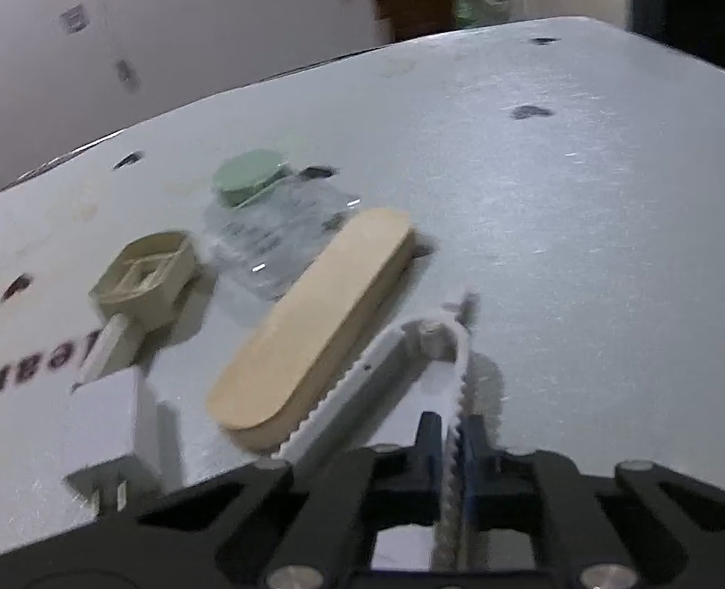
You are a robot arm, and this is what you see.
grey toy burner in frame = No.
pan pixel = Not in this picture.
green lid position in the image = (247,175)
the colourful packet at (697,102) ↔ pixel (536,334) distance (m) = Not found.
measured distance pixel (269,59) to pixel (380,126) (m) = 0.873
